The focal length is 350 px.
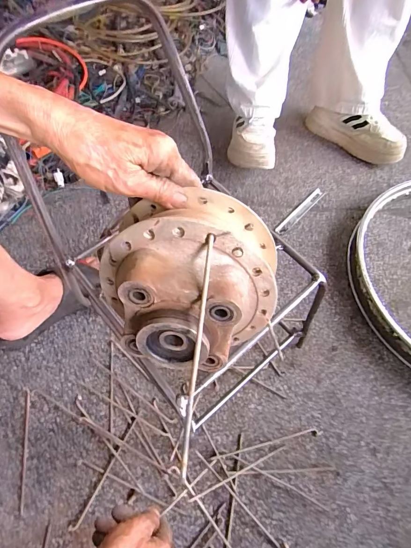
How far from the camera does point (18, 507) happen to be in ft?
1.57

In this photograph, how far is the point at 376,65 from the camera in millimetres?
781

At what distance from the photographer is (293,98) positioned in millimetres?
983

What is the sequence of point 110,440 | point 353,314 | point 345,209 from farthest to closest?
point 345,209 > point 353,314 > point 110,440

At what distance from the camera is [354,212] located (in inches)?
30.71

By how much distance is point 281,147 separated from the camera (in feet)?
2.86

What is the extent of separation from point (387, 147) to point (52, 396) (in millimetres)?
876

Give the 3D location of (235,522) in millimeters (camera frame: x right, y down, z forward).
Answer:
(41, 345, 481)

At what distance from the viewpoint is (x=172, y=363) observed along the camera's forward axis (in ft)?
0.94

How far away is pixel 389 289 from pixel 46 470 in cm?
67.4

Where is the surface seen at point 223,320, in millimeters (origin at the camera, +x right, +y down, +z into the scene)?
(14, 36, 266)

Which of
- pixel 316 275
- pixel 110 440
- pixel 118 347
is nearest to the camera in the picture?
pixel 316 275

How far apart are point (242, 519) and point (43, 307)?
0.42 metres

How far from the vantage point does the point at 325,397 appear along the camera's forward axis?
573 millimetres

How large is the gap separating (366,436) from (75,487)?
1.461 feet

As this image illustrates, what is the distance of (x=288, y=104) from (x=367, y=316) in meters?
0.65

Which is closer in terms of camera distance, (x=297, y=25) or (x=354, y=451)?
(x=354, y=451)

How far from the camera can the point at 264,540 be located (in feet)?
1.55

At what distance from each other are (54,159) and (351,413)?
766 millimetres

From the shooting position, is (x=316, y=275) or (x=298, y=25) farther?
(x=298, y=25)

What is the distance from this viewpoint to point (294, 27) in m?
0.66

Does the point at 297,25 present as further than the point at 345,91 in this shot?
No

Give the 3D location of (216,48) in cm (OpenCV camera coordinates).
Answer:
(3.2, -69.1, 106.1)
